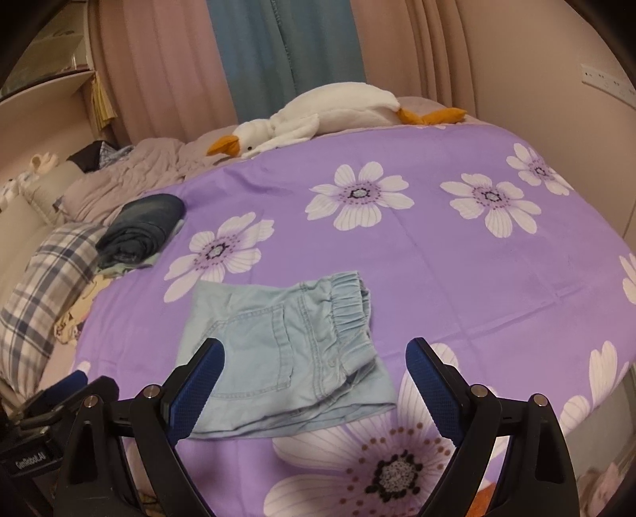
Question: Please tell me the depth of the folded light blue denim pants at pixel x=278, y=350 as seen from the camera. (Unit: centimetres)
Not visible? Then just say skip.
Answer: 24.8 cm

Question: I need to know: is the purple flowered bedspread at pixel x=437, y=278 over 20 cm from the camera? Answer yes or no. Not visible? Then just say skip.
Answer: yes

